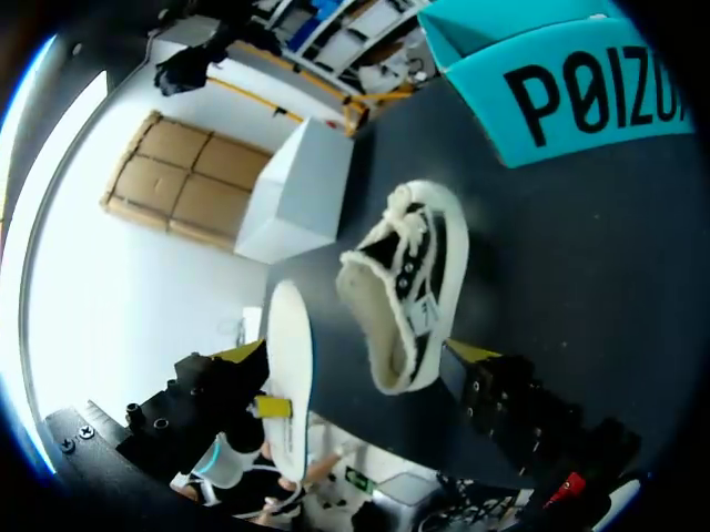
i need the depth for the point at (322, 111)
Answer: The depth is 1.94 m.
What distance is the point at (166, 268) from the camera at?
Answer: The point at (166, 268) sits about 1.12 m away.
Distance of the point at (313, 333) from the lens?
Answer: Somewhere near 0.46 m.
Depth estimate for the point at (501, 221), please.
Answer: 0.23 m, roughly.
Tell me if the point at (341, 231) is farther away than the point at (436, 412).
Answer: Yes.
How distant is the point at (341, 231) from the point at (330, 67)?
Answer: Roughly 2.29 m in a straight line.
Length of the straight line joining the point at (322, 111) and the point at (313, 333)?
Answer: Somewhere around 2.21 m.
